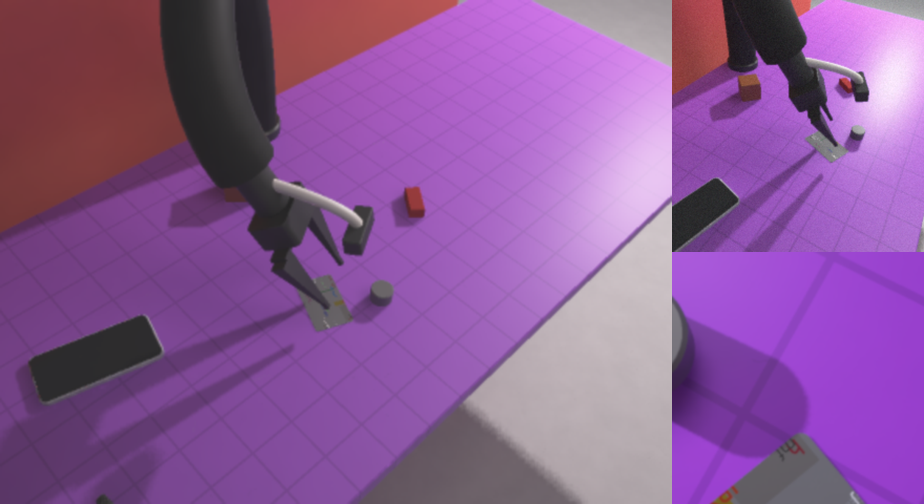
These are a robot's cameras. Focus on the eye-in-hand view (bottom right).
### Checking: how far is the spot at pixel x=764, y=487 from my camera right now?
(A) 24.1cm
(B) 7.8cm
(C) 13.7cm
(C) 13.7cm

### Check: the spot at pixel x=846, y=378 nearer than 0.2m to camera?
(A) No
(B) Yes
(B) Yes

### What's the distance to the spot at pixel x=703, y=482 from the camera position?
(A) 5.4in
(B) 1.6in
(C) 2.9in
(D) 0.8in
(A) 5.4in

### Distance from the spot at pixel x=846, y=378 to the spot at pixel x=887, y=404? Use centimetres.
1.4cm.

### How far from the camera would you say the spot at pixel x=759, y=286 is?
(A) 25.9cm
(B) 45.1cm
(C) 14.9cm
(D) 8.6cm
(C) 14.9cm

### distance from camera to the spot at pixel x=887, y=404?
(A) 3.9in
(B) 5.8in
(B) 5.8in

